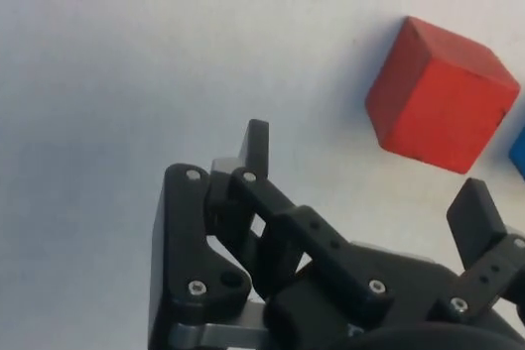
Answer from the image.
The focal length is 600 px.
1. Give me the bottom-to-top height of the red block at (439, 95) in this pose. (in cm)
Approximately 5.2 cm
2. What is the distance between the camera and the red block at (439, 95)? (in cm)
Approximately 27.5 cm
